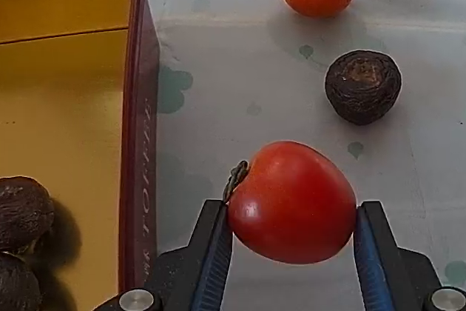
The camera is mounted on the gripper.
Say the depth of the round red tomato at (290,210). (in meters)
Looks like 0.111 meters.
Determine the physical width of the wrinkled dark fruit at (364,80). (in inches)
It's about 1.4 inches across.
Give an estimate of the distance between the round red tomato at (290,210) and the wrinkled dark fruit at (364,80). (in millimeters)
It's about 105 millimeters.
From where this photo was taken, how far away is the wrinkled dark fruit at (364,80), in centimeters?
It's roughly 20.4 centimeters from the lens.
